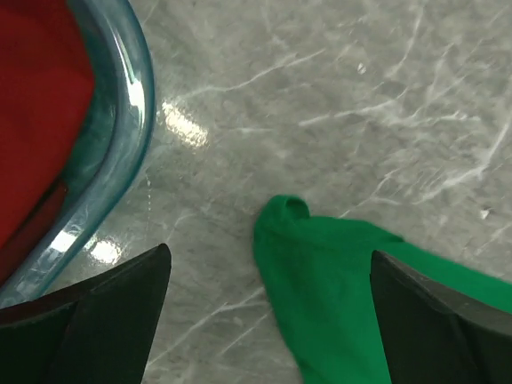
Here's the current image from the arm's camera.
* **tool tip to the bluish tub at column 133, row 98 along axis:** 54 mm
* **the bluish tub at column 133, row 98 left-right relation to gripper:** left
